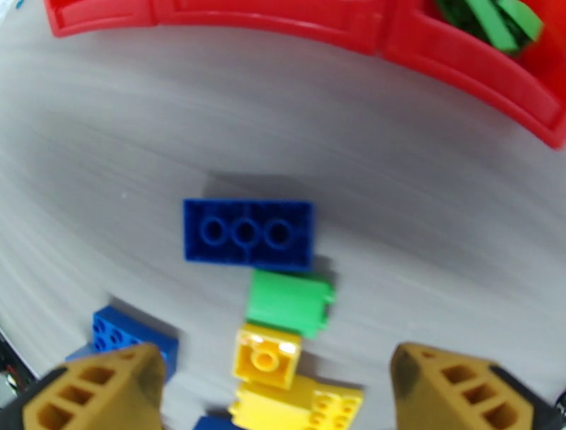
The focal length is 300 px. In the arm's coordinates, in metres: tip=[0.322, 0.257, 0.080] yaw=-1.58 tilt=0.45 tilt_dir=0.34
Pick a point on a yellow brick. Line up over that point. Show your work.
Yellow brick: at (265, 357)
Where the gripper would land: (303, 309)
Error right in the image ≈ -0.020 m
Error up in the image ≈ -0.029 m
Image right, in the arm's axes = (cos(yaw), sin(yaw)) = (cos(-1.58), sin(-1.58)) = (-0.009, -1.000)
Image up, in the arm's axes = (-sin(yaw), cos(yaw)) = (1.000, -0.009)
Move = error right · image right + error up · image up = -0.020 · (-0.009, -1.000) + (-0.029) · (1.000, -0.009) = (-0.029, 0.020) m
Goal = tip + move = (0.322, 0.257) + (-0.029, 0.020) = (0.293, 0.277) m
Distance to move = √((-0.029)² + 0.020²) = 0.035 m
Lined up before moving (within 0.02 m)? 0.035 ≥ 0.02, so no
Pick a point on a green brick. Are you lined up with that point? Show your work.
Green brick: at (291, 303)
Where the gripper would land: (303, 309)
Error right in the image ≈ -0.006 m
Error up in the image ≈ 0.003 m
Image right, in the arm's axes = (cos(yaw), sin(yaw)) = (cos(-1.58), sin(-1.58)) = (-0.009, -1.000)
Image up, in the arm's axes = (-sin(yaw), cos(yaw)) = (1.000, -0.009)
Move = error right · image right + error up · image up = -0.006 · (-0.009, -1.000) + 0.003 · (1.000, -0.009) = (0.003, 0.006) m
Goal = tip + move = (0.322, 0.257) + (0.003, 0.006) = (0.325, 0.263) m
Distance to move = √(0.003² + 0.006²) = 0.007 m
Lined up (within 0.02 m)? 0.007 < 0.02, so yes
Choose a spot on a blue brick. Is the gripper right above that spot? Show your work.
Blue brick: at (247, 233)
Where the gripper would land: (303, 309)
Error right in the image ≈ -0.027 m
Error up in the image ≈ 0.038 m
Image right, in the arm's axes = (cos(yaw), sin(yaw)) = (cos(-1.58), sin(-1.58)) = (-0.009, -1.000)
Image up, in the arm's axes = (-sin(yaw), cos(yaw)) = (1.000, -0.009)
Move = error right · image right + error up · image up = -0.027 · (-0.009, -1.000) + 0.038 · (1.000, -0.009) = (0.038, 0.027) m
Goal = tip + move = (0.322, 0.257) + (0.038, 0.027) = (0.360, 0.284) m
Distance to move = √(0.038² + 0.027²) = 0.047 m
Lined up (within 0.02 m)? 0.047 ≥ 0.02, so no
